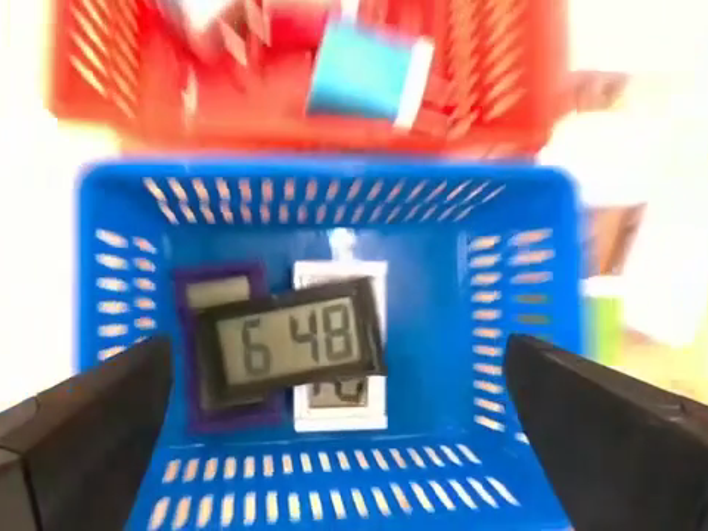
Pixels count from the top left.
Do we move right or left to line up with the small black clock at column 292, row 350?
Confirmed: left.

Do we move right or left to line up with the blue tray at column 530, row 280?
Confirmed: right.

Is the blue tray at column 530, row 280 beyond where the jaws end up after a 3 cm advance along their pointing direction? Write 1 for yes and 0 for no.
1

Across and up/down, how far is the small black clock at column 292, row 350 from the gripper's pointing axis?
Move 1.2 cm left and 2.8 cm down.

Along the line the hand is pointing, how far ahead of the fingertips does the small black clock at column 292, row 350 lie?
Around 5.2 cm to go.

